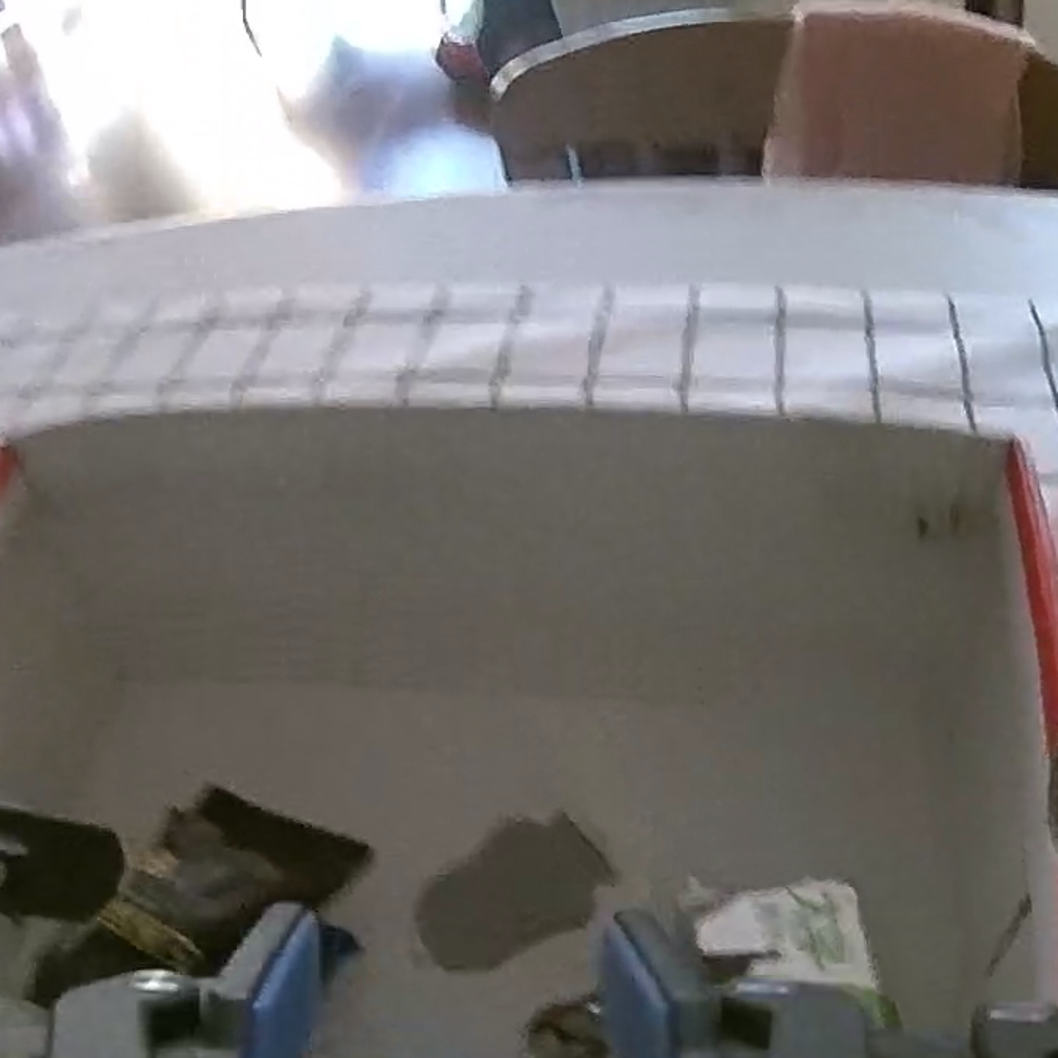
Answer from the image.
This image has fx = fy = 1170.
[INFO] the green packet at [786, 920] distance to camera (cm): 28.0
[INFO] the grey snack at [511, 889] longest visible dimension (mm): 56
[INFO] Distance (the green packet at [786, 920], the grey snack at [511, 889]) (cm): 7.9
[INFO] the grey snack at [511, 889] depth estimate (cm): 32.1
